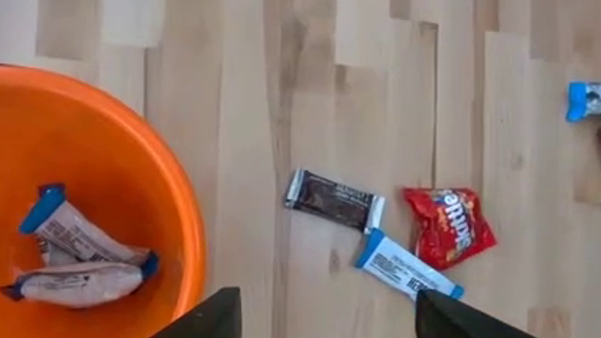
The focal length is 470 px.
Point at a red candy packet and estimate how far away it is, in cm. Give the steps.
Location: (455, 234)
Opposite edges: (444, 189), (458, 261)
Span in the image = sqrt((458 - 444)^2 + (261 - 189)^2) = 73 px
Actual span ≈ 5.9 cm
Depth = focal length * actual span / span in the image = 470 * 5.9 / 73 = 38.0 cm
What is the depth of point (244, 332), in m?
0.349
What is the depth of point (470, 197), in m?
0.361
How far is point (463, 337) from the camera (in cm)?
8.2
